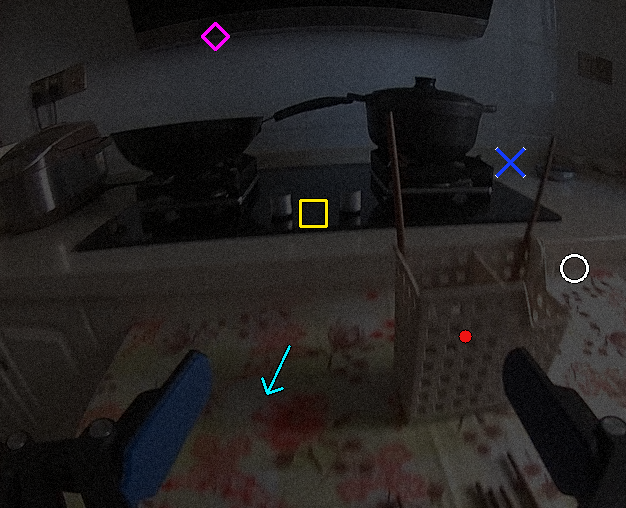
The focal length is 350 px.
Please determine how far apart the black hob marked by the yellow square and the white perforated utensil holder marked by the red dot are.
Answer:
around 33.8 centimeters
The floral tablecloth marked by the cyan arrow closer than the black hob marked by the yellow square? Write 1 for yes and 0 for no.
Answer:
1
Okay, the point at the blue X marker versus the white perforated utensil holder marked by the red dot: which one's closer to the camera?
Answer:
the white perforated utensil holder marked by the red dot
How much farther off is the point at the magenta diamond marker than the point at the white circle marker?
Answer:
around 32.1 centimeters
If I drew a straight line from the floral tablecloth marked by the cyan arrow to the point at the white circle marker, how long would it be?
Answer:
around 47.9 centimeters
